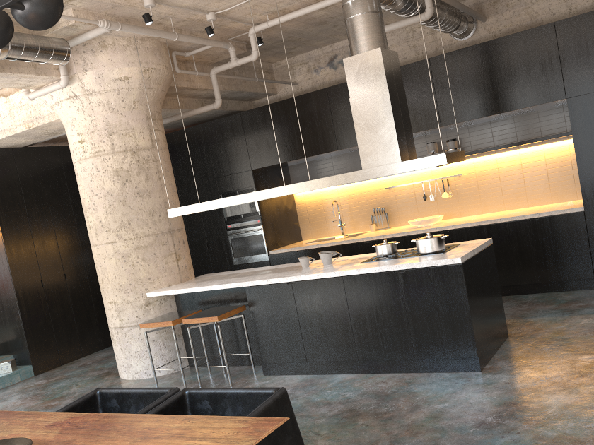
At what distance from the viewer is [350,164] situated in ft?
31.2

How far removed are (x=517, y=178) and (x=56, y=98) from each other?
572 cm

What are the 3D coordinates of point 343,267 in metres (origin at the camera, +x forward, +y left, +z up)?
(5.75, -0.43, -0.41)

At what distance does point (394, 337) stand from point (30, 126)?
4.89m

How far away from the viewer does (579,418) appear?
12.4ft

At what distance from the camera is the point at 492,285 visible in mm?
5596

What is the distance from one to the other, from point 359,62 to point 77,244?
18.0 ft

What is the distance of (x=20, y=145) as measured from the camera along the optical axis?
8.43 m

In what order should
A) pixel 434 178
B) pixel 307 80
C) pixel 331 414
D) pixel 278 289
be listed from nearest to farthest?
pixel 331 414 < pixel 278 289 < pixel 434 178 < pixel 307 80

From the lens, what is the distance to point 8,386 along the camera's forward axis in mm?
7955

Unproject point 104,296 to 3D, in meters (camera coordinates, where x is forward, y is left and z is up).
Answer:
(7.15, 2.18, -0.84)

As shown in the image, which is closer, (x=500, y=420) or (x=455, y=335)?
(x=500, y=420)

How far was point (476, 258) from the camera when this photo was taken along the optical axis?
209 inches

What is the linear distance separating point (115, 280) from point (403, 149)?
3.52 metres

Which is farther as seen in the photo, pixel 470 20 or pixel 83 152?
pixel 470 20

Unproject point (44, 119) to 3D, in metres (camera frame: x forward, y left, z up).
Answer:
(7.25, 2.86, 1.17)

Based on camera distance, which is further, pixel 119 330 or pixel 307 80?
pixel 307 80

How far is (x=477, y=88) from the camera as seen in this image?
7.39 metres

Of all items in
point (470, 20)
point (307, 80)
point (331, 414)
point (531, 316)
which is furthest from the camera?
point (307, 80)

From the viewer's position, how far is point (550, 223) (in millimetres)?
7159

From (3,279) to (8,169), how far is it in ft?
4.77

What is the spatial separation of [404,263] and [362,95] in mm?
1522

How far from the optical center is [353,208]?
9576 millimetres
